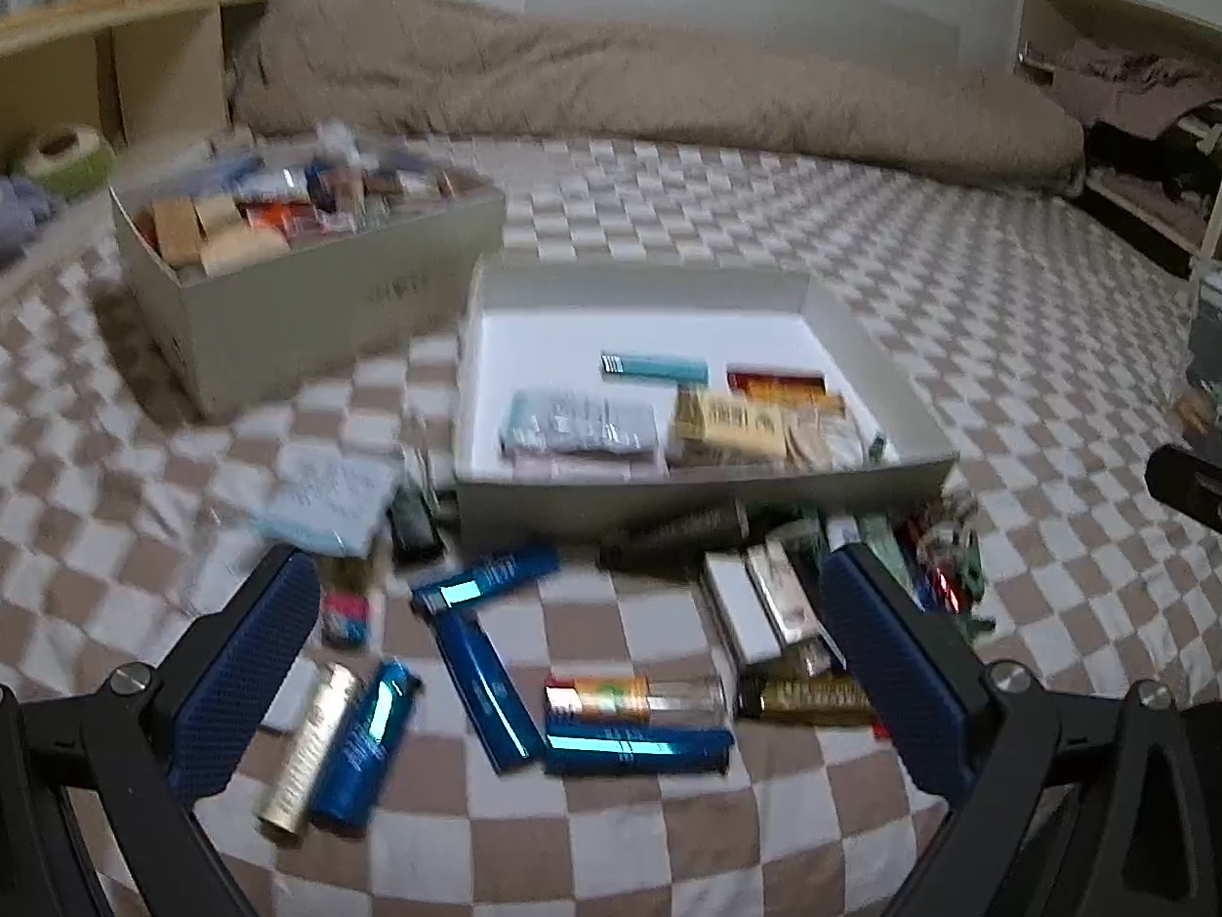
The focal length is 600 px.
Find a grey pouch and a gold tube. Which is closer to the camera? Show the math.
Grey pouch: at (583, 420), depth ≈ 38.6 cm
Gold tube: at (307, 755), depth ≈ 19.0 cm
Comparison: 19.0 < 38.6
Answer: gold tube
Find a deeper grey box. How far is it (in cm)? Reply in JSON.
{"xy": [337, 296], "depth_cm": 42.1}
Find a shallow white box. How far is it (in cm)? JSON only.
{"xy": [703, 296], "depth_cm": 54.1}
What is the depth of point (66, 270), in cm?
49.3
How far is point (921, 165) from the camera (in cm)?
103.0
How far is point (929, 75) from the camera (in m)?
1.122
